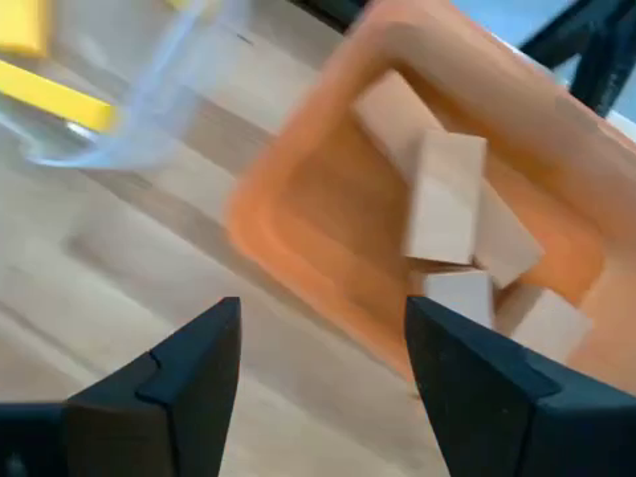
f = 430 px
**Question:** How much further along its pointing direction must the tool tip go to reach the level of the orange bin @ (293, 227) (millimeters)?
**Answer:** Roughly 129 millimeters ahead of the tips.

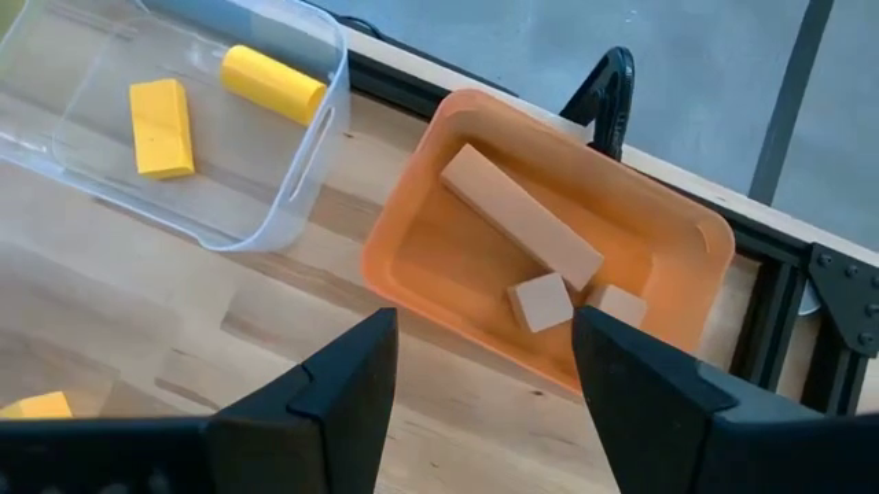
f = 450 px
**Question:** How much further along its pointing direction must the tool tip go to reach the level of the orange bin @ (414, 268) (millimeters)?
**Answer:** Roughly 185 millimeters ahead of the tips.

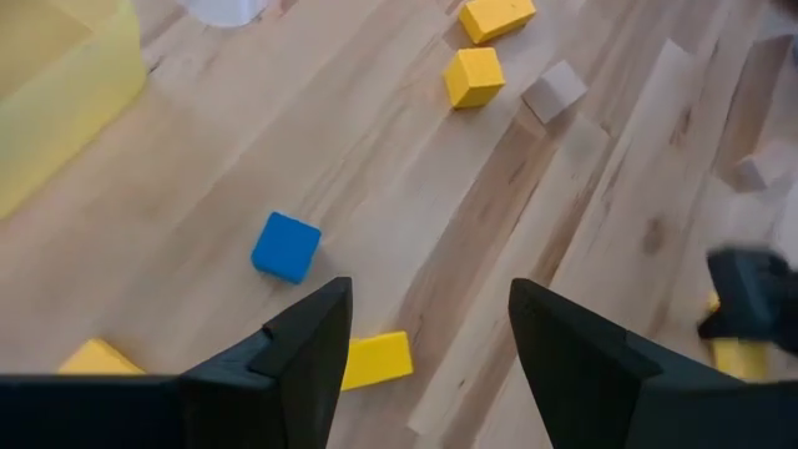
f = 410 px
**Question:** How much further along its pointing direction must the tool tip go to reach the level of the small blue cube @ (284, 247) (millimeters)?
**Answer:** Roughly 106 millimeters ahead of the tips.

